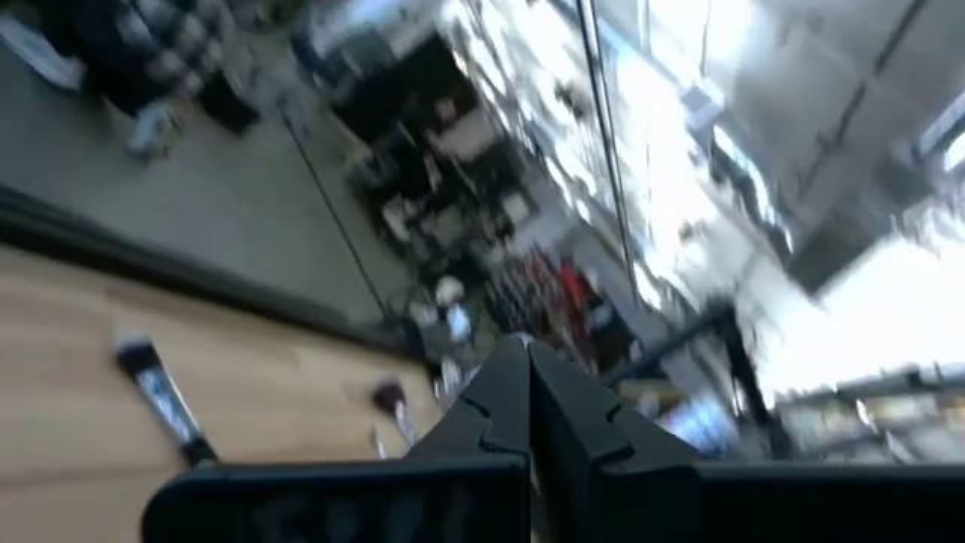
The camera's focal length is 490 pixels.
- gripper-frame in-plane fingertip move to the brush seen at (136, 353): left 19.6 cm, down 7.0 cm
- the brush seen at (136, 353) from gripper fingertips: 24.5 cm
